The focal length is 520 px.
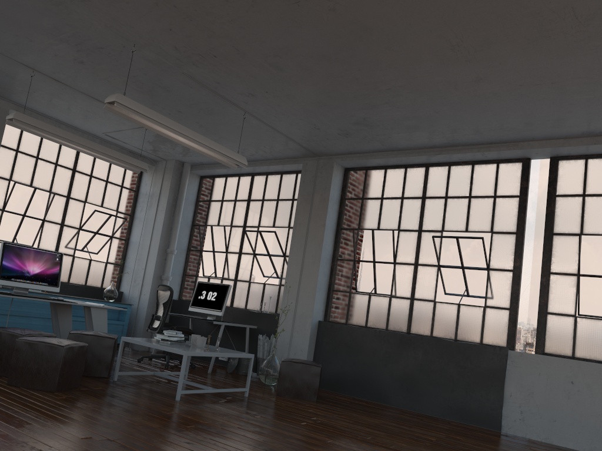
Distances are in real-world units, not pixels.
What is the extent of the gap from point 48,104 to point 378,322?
17.6 ft

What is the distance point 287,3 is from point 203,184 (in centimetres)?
573

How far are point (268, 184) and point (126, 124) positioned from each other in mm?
2362

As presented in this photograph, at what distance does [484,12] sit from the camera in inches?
149

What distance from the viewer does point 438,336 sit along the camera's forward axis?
6436 millimetres

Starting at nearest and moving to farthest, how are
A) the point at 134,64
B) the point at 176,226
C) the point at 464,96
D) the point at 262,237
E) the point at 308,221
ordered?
1. the point at 464,96
2. the point at 134,64
3. the point at 308,221
4. the point at 262,237
5. the point at 176,226

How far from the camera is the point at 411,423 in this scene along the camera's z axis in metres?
5.37

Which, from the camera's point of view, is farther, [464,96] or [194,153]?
[194,153]

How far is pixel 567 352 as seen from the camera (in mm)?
5605

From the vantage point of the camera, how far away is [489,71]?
4572mm

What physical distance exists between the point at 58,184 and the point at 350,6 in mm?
6029

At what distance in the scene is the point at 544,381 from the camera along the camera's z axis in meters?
5.54

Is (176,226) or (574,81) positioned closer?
(574,81)

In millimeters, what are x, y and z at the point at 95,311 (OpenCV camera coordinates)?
(-2454, 855, 6225)

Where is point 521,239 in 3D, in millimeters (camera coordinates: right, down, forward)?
(2576, -1, 6082)

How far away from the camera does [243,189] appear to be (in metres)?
8.84

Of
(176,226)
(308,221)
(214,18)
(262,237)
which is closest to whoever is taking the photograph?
(214,18)

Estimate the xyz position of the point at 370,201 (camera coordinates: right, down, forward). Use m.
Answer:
(0.99, -0.55, 7.38)

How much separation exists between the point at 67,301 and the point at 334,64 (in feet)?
13.0

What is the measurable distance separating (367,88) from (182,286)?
534 centimetres

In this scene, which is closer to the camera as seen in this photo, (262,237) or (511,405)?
(511,405)

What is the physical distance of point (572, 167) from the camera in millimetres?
5959

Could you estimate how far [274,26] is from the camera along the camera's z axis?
4360 millimetres
